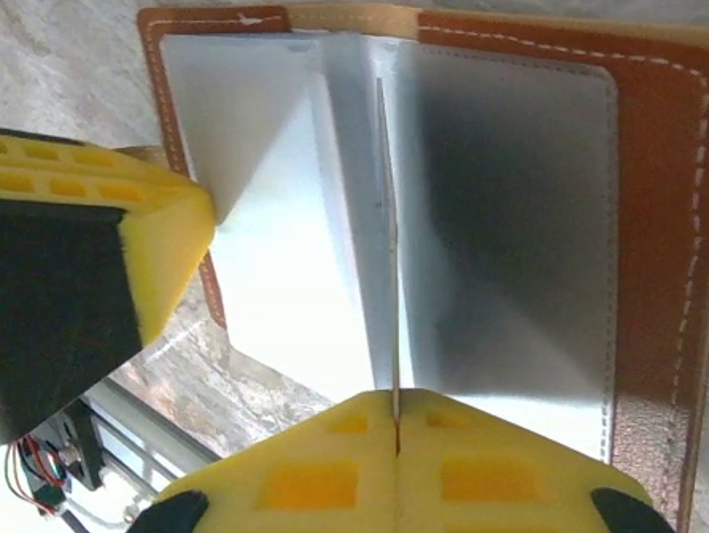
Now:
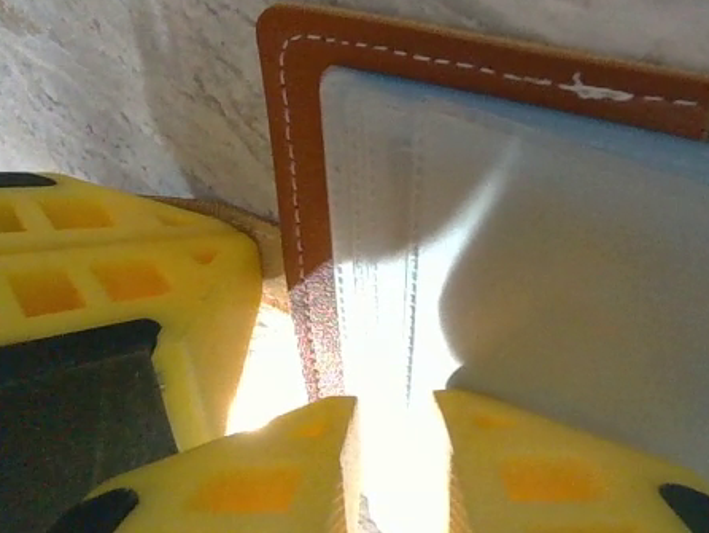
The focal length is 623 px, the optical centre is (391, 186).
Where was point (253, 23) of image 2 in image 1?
[134, 22]
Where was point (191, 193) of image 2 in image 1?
[126, 136]
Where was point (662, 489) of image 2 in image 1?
on the gripper
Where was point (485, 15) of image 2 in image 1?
out of view
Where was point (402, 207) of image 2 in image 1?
[188, 97]
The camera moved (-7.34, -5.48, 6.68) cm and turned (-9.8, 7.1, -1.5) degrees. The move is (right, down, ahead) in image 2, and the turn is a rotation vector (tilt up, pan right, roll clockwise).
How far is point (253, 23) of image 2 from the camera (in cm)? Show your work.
Same point in image 1: (134, 22)
Lens distortion: small
With the camera's turn undone = (134, 22) rotated by (9.8, -7.1, 1.5) degrees = (23, -123)
Disparity in x = 23 − 253 = -230 px
Pixels from centre = 23 − 391 = -368 px
Depth = (focal length × move right − pixels from centre × move ahead) / disparity = (623 × (-7.34) − (-368) × 6.68) / (-230) = (-4572.82 − (-2458.24)) / (-230) = -2114.58 / (-230) = 9.2 cm
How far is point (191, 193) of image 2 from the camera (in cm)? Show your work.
Same point in image 1: (126, 136)
Lens distortion: small
With the camera's turn undone = (126, 136) rotated by (9.8, -7.1, 1.5) degrees = (22, 10)
Disparity in y = 10 − 193 = -183 px
Pixels from centre = 10 − 186 = -176 px
Depth = (focal length × move down − pixels from centre × move ahead) / disparity = (623 × (-5.48) − (-176) × 6.68) / (-183) = (-3414.04 − (-1175.68)) / (-183) = -2238.36 / (-183) = 12.2 cm
